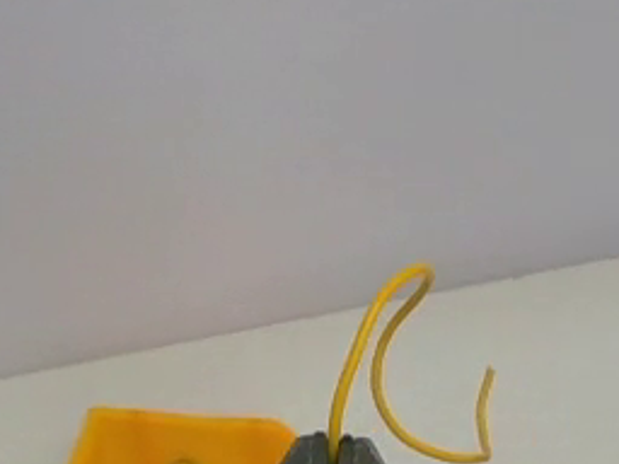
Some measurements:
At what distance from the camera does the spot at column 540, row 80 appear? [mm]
Its depth is about 786 millimeters.
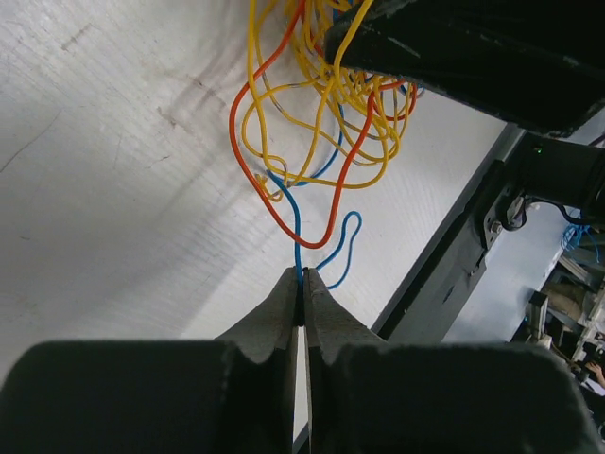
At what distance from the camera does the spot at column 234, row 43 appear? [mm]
Its depth is about 132 millimeters.
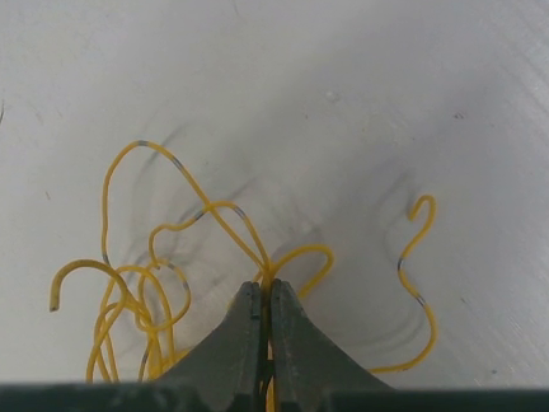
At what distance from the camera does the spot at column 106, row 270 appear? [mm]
Its depth is about 186 millimeters.
